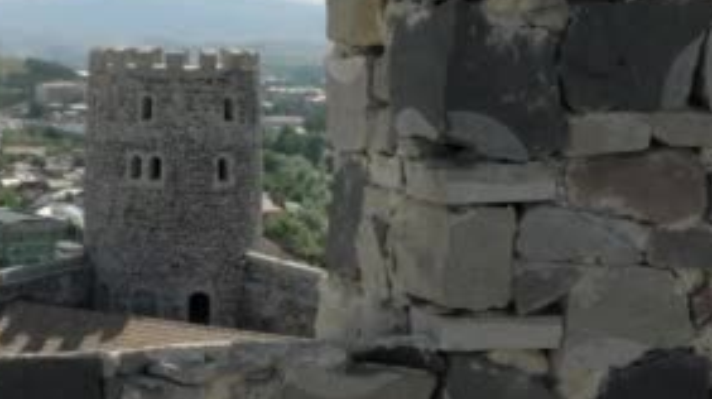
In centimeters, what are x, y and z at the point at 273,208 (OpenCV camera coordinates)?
(-312, 34, 4804)

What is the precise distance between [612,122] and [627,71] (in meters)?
0.13

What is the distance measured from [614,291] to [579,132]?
0.41 meters

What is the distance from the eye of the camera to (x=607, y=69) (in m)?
3.14

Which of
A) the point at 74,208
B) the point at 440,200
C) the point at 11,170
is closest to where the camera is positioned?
the point at 440,200

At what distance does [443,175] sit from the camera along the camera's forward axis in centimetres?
307

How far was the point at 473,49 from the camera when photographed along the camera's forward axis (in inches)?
119

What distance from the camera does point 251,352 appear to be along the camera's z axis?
303 cm

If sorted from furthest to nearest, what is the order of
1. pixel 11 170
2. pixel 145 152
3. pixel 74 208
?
1. pixel 11 170
2. pixel 74 208
3. pixel 145 152

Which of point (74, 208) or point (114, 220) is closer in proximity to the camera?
point (114, 220)

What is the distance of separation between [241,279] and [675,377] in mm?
26135

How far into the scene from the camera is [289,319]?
27.5 metres

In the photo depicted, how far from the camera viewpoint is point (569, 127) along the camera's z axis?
3.14m

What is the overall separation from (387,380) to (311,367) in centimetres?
19

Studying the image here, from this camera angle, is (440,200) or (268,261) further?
(268,261)

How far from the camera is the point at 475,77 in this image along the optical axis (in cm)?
304

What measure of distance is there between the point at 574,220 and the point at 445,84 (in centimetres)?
48

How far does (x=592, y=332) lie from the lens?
10.6 feet

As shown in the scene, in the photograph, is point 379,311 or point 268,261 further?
point 268,261

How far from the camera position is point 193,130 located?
2851cm

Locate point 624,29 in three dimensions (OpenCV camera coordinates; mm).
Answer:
(642, -411, 3144)

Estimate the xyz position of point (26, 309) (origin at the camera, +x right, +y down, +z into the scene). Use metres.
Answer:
(-5.61, 1.88, 21.14)

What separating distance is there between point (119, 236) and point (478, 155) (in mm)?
26866
